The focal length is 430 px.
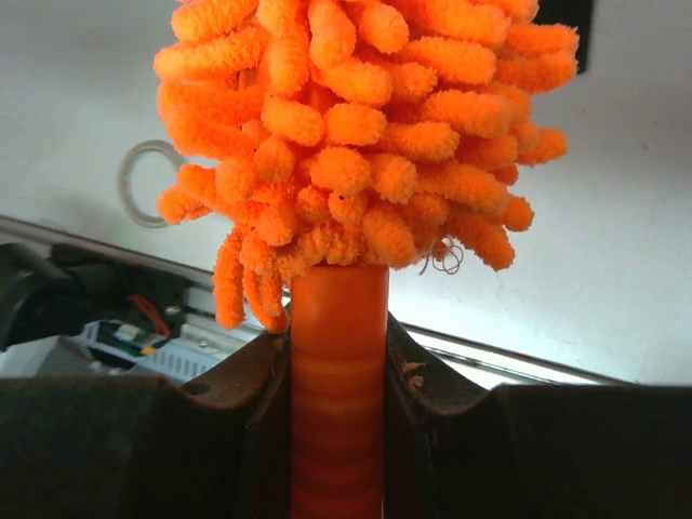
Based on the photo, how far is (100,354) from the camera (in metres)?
0.52

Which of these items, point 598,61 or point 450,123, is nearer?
point 450,123

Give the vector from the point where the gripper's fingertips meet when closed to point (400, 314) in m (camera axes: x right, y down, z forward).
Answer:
(0.054, 0.030, 0.253)

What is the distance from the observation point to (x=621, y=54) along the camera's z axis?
32.6cm

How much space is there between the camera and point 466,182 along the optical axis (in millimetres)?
93

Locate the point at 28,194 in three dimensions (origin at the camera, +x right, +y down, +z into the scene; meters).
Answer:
(-0.397, -0.088, 0.533)

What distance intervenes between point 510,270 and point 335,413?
0.994 feet

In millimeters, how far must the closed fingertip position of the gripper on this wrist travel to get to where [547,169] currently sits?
279

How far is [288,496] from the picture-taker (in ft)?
0.37

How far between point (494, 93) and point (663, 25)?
335 millimetres

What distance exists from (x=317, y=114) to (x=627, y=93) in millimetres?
345

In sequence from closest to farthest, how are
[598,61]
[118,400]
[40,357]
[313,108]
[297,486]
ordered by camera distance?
[118,400] < [313,108] < [297,486] < [598,61] < [40,357]

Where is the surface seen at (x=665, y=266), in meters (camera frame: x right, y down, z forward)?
(0.251, 0.002, 0.332)

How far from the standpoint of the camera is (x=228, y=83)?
3.74 inches

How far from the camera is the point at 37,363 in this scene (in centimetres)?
41.5

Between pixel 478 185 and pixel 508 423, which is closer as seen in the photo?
pixel 508 423

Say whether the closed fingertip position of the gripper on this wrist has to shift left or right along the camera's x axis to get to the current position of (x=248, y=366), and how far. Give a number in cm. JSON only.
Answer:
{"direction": "left", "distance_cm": 2.0}

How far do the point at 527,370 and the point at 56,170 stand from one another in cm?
56.6

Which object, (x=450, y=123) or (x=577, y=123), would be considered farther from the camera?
(x=577, y=123)

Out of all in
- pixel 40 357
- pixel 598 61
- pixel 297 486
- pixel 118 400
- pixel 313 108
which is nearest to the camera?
pixel 118 400

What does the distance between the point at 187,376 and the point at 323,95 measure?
0.46 meters

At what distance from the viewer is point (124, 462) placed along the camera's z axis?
3.9 cm

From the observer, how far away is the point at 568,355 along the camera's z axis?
1.186 feet

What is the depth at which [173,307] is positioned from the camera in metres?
0.47

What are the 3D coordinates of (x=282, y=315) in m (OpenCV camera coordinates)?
(-0.017, 0.014, 0.115)

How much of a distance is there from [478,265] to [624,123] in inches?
6.14

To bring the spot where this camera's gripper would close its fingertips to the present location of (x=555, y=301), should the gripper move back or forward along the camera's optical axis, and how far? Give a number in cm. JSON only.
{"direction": "forward", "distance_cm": 21.0}
